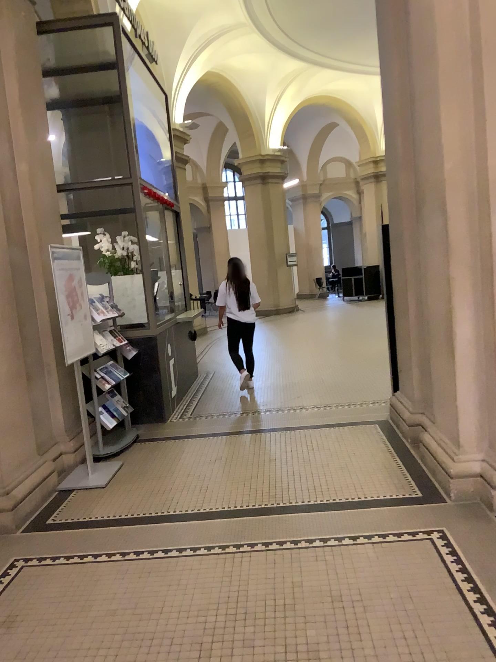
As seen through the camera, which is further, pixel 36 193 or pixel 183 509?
pixel 36 193

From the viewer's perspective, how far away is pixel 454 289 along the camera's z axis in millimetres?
3266

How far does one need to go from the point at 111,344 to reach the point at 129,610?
8.75ft

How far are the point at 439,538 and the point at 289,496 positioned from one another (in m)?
1.01

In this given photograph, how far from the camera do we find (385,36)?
175 inches

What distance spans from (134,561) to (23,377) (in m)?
1.72

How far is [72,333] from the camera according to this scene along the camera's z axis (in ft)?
13.6

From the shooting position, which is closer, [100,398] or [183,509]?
[183,509]

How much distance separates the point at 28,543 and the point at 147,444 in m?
1.72

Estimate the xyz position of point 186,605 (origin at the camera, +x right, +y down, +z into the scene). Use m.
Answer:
(-0.29, 1.27, 2.54)

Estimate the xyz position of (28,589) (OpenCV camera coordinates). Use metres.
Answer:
(-1.12, 1.33, 2.80)

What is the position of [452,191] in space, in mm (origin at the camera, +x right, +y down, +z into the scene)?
(1202, -814, 3250)

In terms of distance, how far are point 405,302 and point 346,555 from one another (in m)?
2.34

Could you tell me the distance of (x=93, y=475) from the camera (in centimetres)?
427

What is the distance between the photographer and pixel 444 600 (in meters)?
2.41

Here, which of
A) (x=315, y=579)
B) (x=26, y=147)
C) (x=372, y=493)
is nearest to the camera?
(x=315, y=579)

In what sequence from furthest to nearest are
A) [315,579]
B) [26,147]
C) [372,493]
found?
1. [26,147]
2. [372,493]
3. [315,579]

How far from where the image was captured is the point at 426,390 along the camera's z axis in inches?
164

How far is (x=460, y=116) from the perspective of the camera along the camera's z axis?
3.15 metres

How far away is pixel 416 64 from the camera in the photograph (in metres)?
3.50

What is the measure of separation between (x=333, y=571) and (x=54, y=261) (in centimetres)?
288

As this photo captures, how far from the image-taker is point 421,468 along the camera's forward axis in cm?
389
